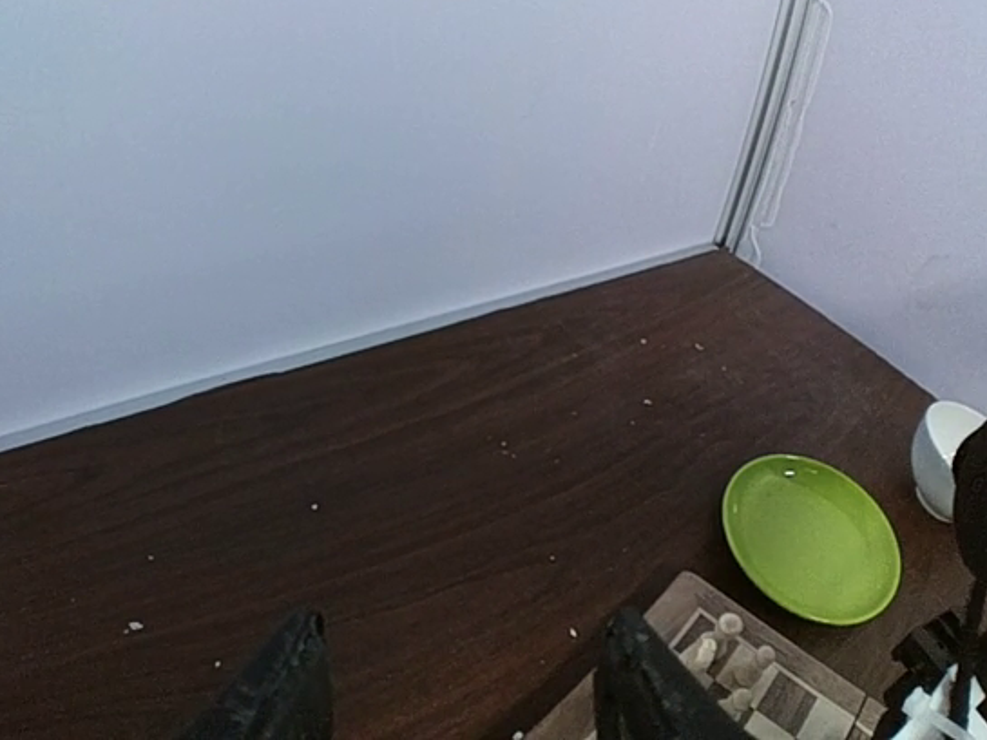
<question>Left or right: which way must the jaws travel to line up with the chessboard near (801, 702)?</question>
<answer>right</answer>
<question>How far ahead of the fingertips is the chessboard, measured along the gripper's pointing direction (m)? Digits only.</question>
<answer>0.08</answer>
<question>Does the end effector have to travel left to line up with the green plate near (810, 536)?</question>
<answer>No.</answer>
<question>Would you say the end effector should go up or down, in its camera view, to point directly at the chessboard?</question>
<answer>down</answer>
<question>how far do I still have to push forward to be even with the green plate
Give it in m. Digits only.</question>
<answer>0.22</answer>
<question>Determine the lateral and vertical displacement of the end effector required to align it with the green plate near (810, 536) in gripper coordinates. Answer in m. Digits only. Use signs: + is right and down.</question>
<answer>(0.25, 0.21)</answer>
